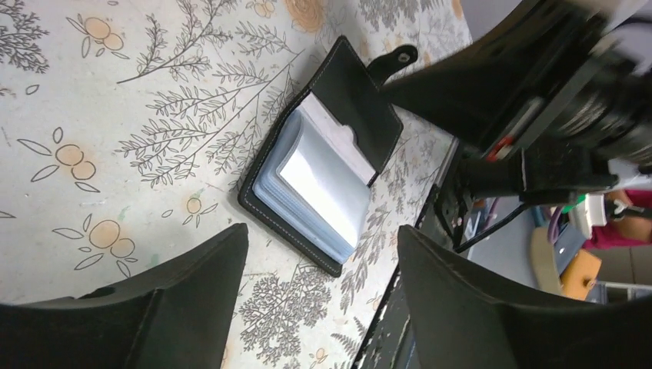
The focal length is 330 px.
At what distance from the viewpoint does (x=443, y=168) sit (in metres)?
0.418

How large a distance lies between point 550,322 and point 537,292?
0.101 ft

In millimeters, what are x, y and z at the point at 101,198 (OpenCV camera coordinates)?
(-102, 5, 147)

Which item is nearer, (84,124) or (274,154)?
(84,124)

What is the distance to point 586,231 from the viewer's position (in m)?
1.157

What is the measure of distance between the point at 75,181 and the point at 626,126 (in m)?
0.318

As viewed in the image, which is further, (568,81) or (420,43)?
(420,43)

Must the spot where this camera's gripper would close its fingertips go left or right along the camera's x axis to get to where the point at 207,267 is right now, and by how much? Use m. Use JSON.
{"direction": "left", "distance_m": 0.034}

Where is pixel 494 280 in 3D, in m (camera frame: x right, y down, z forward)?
(0.042, 0.023, 0.083)

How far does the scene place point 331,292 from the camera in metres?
0.249

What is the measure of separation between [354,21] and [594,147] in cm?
22.1

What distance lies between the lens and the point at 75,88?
0.471ft

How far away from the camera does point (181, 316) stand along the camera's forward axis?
0.081 metres

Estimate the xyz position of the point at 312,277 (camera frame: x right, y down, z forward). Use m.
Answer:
(-0.011, 0.064, 0.237)

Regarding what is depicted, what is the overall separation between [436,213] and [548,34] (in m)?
0.228

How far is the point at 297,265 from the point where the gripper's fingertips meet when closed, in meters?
0.088

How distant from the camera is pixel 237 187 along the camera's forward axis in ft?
0.654

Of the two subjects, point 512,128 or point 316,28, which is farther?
point 316,28

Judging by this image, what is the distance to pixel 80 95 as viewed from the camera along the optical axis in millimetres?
145

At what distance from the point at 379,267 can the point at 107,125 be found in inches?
9.06

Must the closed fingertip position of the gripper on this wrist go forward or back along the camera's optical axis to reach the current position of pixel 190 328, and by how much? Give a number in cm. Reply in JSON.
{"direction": "back", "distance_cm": 6.2}

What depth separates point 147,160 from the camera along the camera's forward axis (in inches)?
6.41

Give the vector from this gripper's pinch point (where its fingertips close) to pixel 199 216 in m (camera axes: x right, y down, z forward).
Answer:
(-0.068, -0.003, 0.031)

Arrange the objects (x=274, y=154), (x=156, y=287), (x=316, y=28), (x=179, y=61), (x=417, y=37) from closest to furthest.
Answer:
1. (x=156, y=287)
2. (x=179, y=61)
3. (x=274, y=154)
4. (x=316, y=28)
5. (x=417, y=37)

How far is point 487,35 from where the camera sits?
226 millimetres

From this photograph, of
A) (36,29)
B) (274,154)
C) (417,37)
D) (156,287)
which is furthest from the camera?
(417,37)

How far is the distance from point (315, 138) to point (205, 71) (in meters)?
0.082
